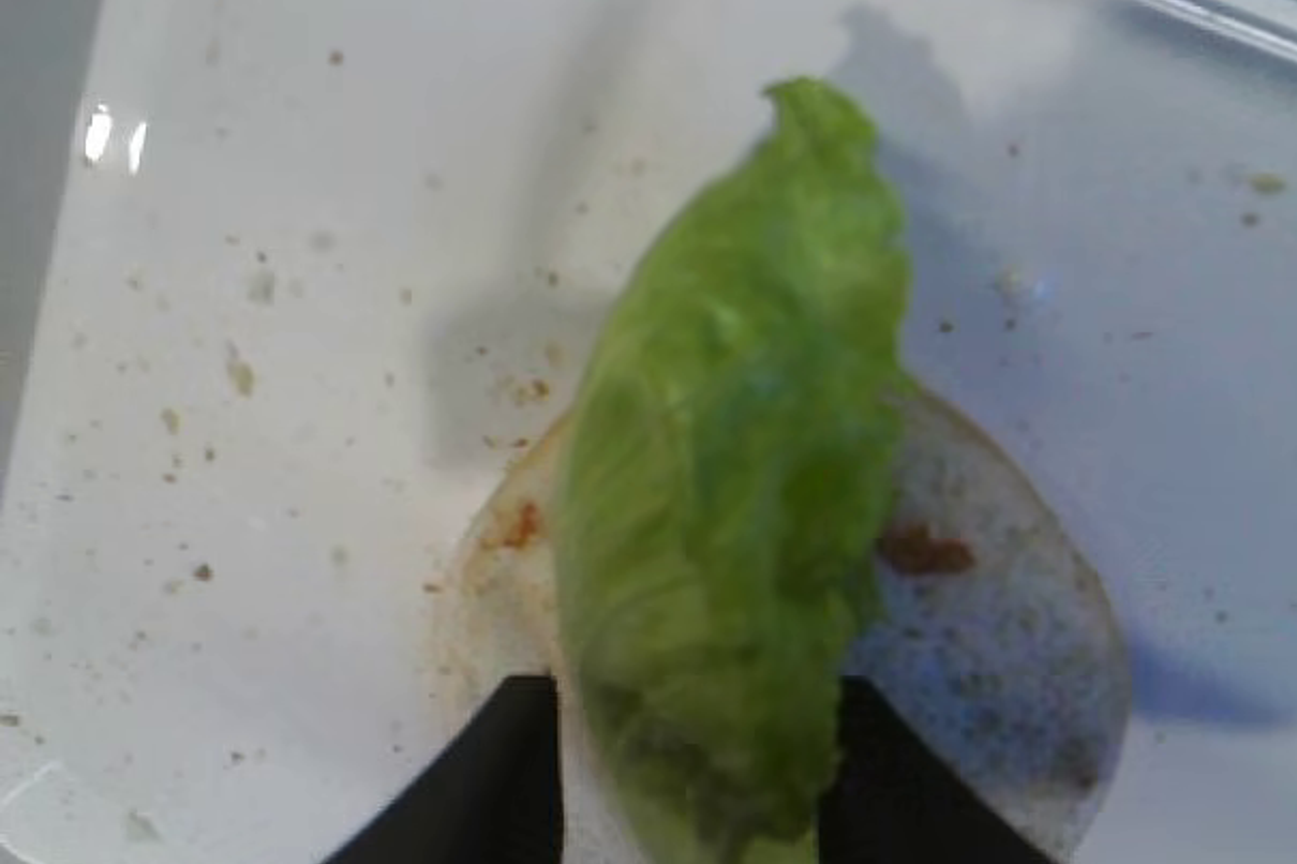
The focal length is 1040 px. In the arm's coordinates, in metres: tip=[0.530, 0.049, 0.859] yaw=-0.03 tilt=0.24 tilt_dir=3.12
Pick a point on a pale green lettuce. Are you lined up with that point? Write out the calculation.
Pale green lettuce: at (725, 492)
Spot straight below the gripper: (690, 761)
Offset right in the picture: about 0.005 m
Offset up in the picture: about 0.036 m
Picture right, in the arm's axes = (cos(yaw), sin(yaw)) = (cos(-0.03), sin(-0.03)) = (1.000, -0.030)
Picture up, in the arm's axes = (-sin(yaw), cos(yaw)) = (0.030, 1.000)
Move = offset right * picture right + offset up * picture up = 0.005 * (1.000, -0.030) + 0.036 * (0.030, 1.000) = (0.006, 0.036) m
Goal = tip + move = (0.530, 0.049) + (0.006, 0.036) = (0.536, 0.085) m
Distance to move = sqrt(0.006^2 + 0.036^2) = 0.036 m
Lined up (within 0.02 m)? 0.036 >= 0.02, so no
